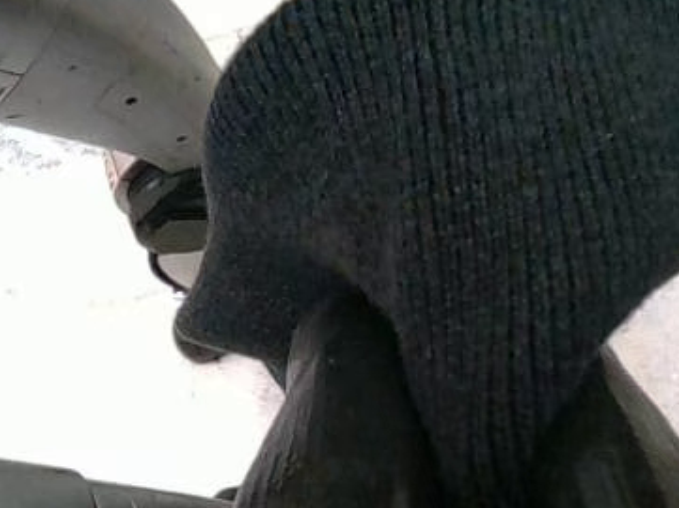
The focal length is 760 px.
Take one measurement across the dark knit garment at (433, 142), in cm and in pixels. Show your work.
True span: about 4.0 cm
Opposite edges: (265, 21), (645, 295)
Apparent span = sqrt((645 - 265)^2 + (295 - 21)^2) = 468 px
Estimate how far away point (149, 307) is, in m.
0.80
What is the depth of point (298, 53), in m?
0.07
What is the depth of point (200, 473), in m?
0.74
